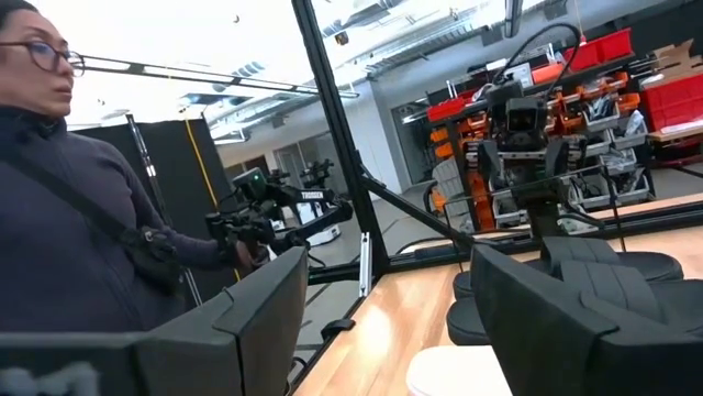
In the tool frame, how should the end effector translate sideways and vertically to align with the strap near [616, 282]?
23.2 centimeters right / 12.8 centimeters down

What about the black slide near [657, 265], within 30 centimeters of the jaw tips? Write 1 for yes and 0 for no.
0

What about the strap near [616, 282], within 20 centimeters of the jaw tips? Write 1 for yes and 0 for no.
0

